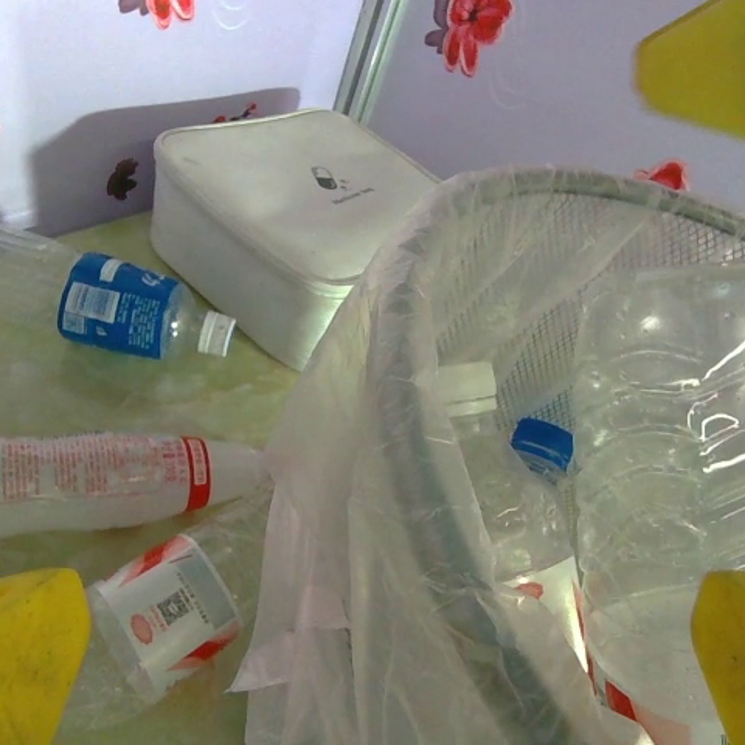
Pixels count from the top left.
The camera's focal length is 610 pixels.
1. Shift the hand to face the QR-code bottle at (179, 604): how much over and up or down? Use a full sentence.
Move 98mm to the left and 162mm down to align with the QR-code bottle at (179, 604).
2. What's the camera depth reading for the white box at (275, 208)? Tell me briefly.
486mm.
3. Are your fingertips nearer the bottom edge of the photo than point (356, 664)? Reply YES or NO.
NO.
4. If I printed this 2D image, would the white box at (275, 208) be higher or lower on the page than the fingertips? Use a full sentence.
In the 2D image, the white box at (275, 208) appears higher than the fingertips.
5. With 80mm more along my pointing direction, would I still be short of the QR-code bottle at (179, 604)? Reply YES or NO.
YES
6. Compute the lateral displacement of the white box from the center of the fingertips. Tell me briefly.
93mm to the left, more or less.
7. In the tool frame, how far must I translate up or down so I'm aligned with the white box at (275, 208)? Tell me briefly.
It's 51mm down in the gripper's frame.
